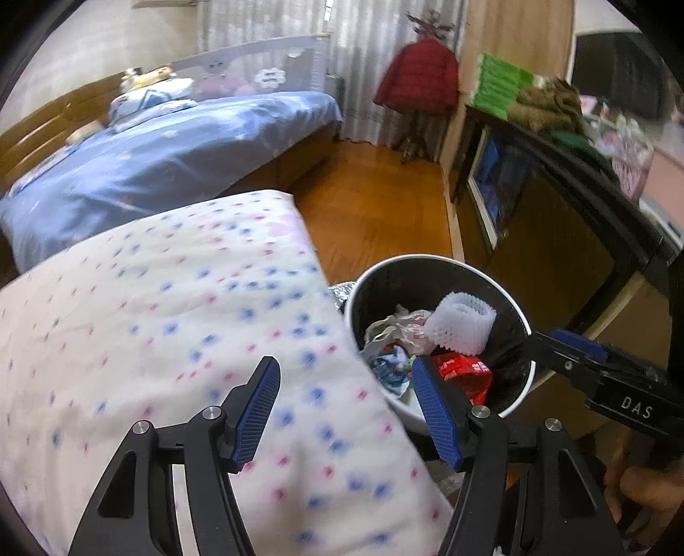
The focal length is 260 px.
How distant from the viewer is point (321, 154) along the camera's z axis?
150.3cm

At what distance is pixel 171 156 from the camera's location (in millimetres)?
465

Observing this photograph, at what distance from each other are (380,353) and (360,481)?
11.9 centimetres

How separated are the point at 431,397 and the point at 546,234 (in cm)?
44.4

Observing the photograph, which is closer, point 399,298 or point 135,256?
point 135,256

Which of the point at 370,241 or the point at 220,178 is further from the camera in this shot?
the point at 370,241

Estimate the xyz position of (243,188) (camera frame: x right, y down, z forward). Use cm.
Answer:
(-35.3, -37.2, 83.0)

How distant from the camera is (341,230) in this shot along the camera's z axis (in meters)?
1.124

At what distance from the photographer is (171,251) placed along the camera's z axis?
233 mm

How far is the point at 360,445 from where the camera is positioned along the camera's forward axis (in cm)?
13.9

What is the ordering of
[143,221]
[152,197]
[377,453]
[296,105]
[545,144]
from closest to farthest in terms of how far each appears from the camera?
[377,453]
[143,221]
[545,144]
[152,197]
[296,105]

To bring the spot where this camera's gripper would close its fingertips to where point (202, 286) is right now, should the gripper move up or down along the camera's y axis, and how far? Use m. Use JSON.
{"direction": "up", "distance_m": 0.041}

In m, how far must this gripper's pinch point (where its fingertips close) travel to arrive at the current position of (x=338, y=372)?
0.044

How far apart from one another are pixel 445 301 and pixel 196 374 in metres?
0.259

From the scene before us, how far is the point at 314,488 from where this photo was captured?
11.8 centimetres

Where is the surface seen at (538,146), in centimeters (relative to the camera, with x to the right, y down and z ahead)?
(40.5, -30.8, 37.3)

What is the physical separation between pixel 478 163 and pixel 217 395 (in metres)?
1.189

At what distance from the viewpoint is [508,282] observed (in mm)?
488

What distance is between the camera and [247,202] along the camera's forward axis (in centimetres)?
30.7

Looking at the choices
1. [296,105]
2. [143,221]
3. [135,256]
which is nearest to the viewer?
[135,256]

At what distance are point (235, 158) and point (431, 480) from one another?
874 millimetres

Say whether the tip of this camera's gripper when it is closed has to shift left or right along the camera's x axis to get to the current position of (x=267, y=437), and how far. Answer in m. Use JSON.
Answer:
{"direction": "left", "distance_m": 0.045}

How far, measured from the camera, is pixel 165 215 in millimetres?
277

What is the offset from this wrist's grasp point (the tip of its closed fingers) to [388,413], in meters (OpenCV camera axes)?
(0.028, 0.041, 0.025)

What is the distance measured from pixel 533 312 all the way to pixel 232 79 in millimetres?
2255

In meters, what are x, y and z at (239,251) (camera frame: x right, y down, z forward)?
(-0.102, -0.041, 0.240)
